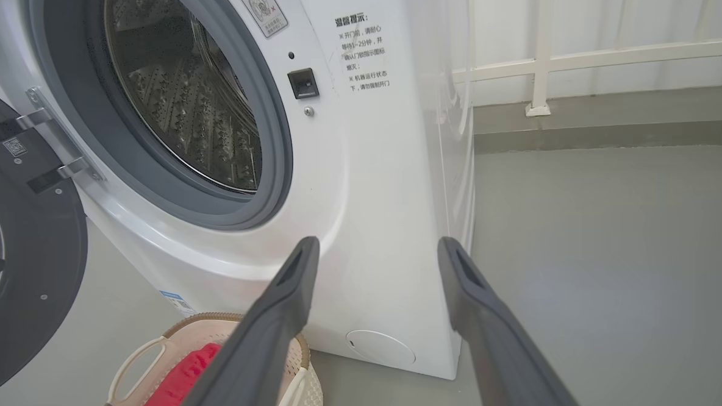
The depth of the spot at pixel (240, 44) is 8.8in.
The depth of the spot at pixel (529, 269) is 21.8in.
The depth of the spot at pixel (280, 77) is 9.2in.
The depth of the spot at pixel (438, 391) is 17.0in.
The depth of the spot at pixel (197, 228) is 16.4in.
The depth of the spot at pixel (51, 101) is 13.8in.
The distance from the camera to the spot at pixel (114, 30) is 14.1in.
Straight-line distance, the spot at pixel (114, 30) to the spot at pixel (280, 77): 11.7in.
